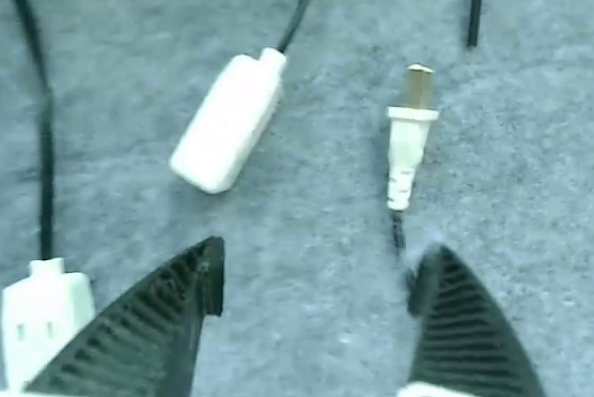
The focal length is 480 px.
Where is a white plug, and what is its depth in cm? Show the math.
Location: (220, 138)
Opposite edges: (194, 184), (271, 48)
Span in pixels = √((271 − 194)² + (184 − 48)²) = 156 px
Actual span ≈ 5.9 cm
Distance from the camera = focal length × actual span ÷ span in pixels = 480 × 5.9 ÷ 156 = 18.2 cm
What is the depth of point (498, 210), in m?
0.189
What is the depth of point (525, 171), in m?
0.189
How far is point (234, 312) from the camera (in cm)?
20.2
